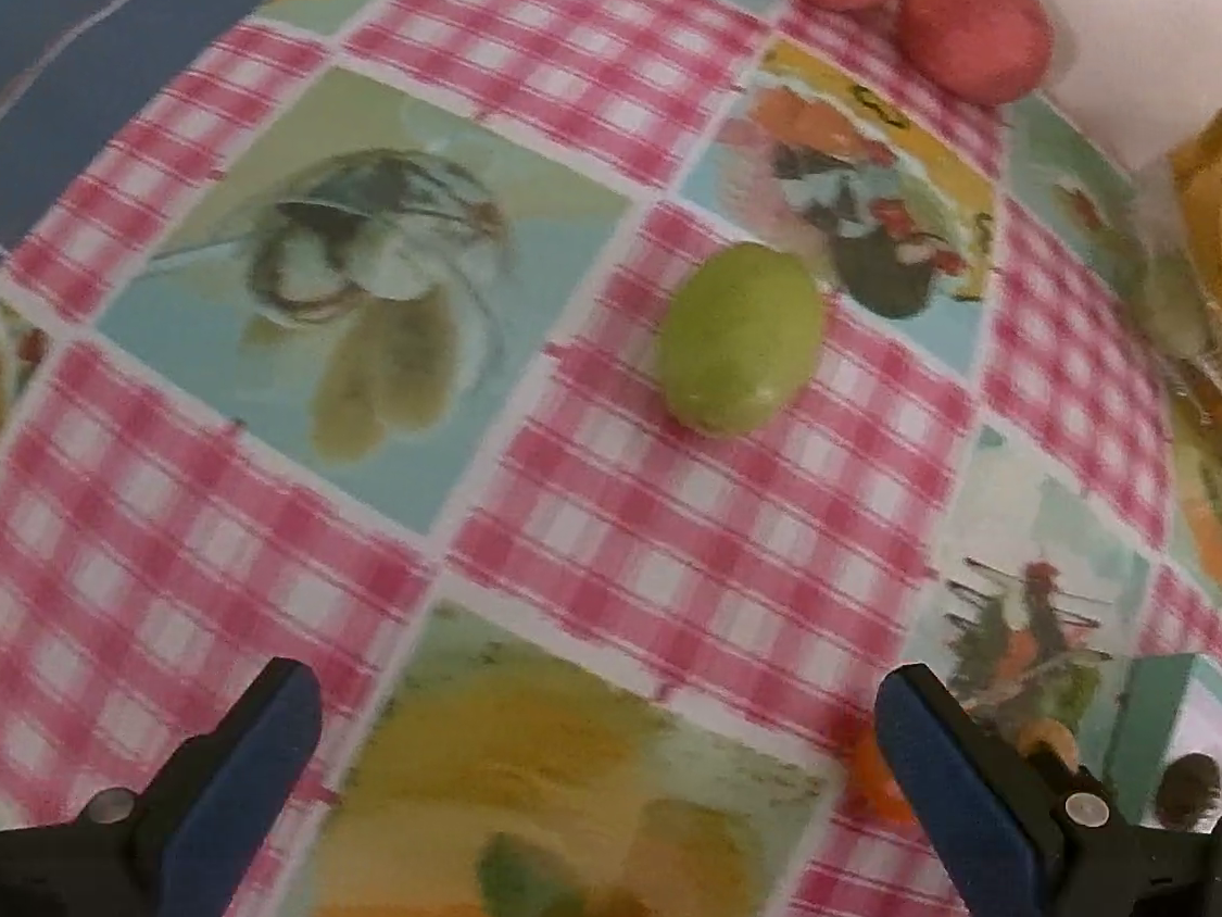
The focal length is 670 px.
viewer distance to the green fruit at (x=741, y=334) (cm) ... 14
